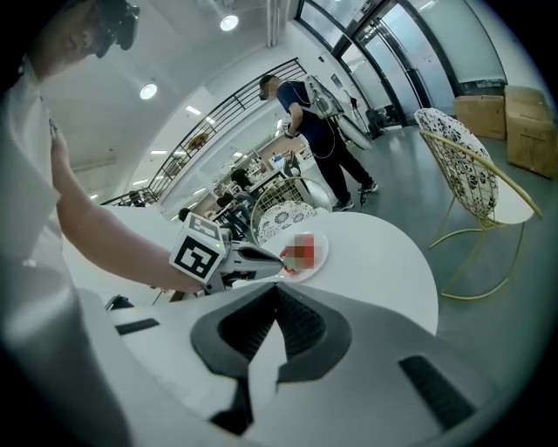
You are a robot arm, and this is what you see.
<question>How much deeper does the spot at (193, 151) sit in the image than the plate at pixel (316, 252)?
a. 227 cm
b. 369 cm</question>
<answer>b</answer>
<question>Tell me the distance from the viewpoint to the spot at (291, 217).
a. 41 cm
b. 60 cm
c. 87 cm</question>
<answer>c</answer>
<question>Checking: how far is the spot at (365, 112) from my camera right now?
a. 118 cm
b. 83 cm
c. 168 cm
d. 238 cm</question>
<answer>d</answer>
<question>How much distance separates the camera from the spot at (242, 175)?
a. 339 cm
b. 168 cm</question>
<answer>a</answer>
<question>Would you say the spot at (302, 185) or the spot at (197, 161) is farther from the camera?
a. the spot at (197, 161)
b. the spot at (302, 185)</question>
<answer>a</answer>
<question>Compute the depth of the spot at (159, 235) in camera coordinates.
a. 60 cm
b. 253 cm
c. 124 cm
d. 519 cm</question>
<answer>b</answer>
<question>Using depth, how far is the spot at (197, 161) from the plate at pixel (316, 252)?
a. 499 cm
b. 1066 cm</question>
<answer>a</answer>
